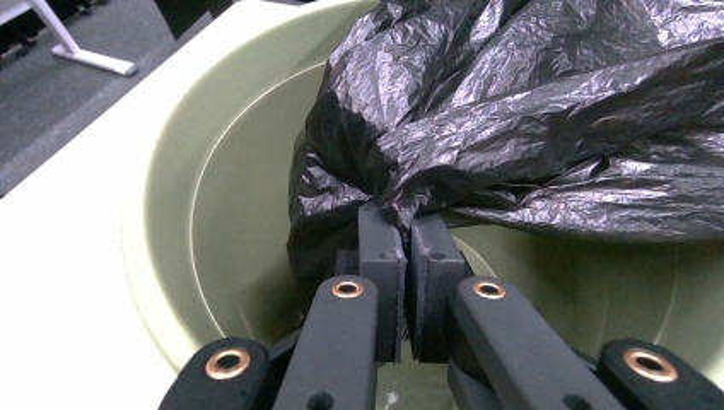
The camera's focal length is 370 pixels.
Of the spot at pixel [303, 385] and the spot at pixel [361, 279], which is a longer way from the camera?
That's the spot at pixel [361, 279].
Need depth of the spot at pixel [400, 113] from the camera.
10.0 centimetres.
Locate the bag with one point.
[547, 110]
